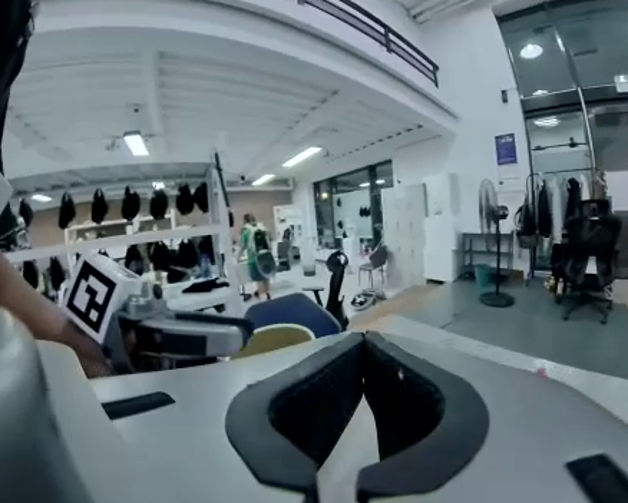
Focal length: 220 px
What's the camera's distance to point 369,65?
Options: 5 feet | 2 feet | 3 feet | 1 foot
5 feet

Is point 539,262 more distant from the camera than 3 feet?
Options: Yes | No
Yes

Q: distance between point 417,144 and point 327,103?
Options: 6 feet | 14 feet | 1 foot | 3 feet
6 feet

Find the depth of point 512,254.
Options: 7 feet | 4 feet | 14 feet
7 feet

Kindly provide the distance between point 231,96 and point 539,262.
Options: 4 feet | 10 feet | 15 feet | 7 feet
15 feet

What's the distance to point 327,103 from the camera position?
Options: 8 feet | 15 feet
8 feet

